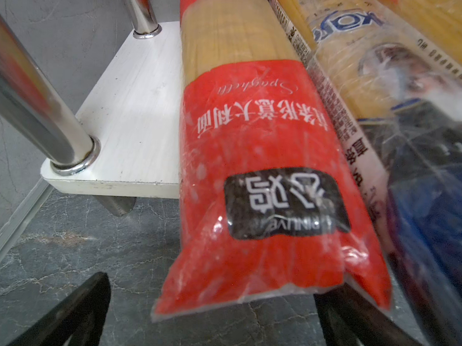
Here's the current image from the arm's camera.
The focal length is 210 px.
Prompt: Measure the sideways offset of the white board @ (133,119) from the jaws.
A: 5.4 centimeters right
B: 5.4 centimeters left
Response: B: 5.4 centimeters left

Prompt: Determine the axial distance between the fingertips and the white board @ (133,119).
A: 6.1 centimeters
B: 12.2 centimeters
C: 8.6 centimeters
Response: C: 8.6 centimeters

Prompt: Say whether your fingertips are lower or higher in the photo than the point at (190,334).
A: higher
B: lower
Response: A: higher

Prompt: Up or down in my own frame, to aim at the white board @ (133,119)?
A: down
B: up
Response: B: up

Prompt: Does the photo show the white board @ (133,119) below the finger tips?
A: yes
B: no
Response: B: no

